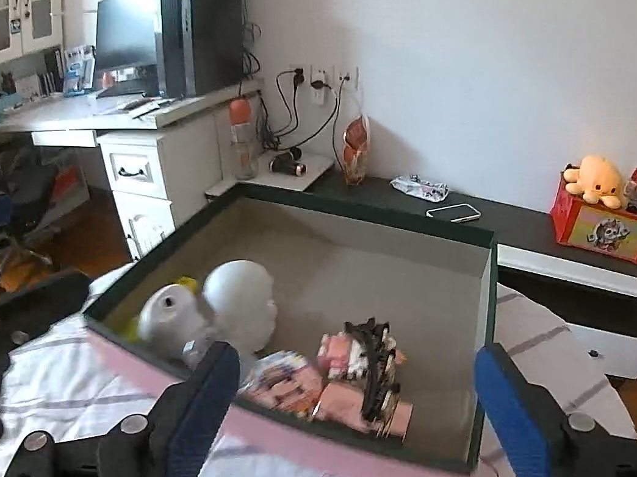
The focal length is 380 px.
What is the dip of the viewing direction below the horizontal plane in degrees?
34 degrees.
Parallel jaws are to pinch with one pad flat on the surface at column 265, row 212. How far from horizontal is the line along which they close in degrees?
13 degrees.
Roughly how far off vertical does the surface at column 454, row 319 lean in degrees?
89 degrees.
